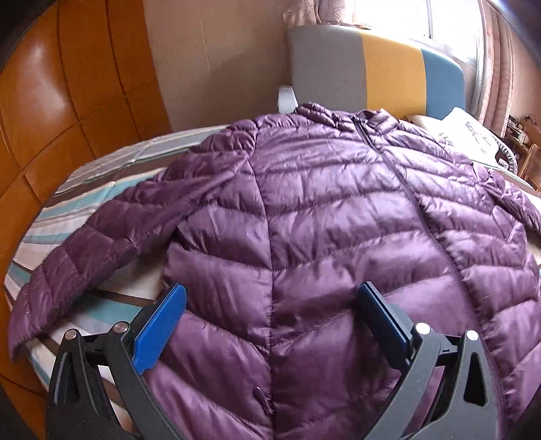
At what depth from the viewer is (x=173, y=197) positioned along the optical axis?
0.190m

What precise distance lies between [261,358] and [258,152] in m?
0.204

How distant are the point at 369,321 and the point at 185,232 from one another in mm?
140

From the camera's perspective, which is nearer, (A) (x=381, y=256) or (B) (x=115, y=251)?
(A) (x=381, y=256)

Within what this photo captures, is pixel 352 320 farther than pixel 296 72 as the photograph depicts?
No

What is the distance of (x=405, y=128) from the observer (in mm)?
279

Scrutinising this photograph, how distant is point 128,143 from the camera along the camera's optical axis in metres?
0.964

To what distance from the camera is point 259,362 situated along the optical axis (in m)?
0.090

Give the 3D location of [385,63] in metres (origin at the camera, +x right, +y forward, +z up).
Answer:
(0.565, 0.663, 0.786)

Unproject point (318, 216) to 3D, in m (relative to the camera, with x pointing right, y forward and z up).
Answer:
(0.038, 0.159, 0.007)

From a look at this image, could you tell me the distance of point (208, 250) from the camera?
0.473ft

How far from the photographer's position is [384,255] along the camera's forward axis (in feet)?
0.410

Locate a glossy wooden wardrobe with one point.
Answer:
(67, 102)

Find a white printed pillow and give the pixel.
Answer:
(469,132)

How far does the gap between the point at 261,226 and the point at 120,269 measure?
15.1 cm

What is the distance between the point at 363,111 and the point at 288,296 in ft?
1.238

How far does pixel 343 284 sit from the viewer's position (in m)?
0.114

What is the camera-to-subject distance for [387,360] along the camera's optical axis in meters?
0.066

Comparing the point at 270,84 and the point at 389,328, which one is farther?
the point at 270,84

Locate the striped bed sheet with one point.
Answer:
(84, 206)
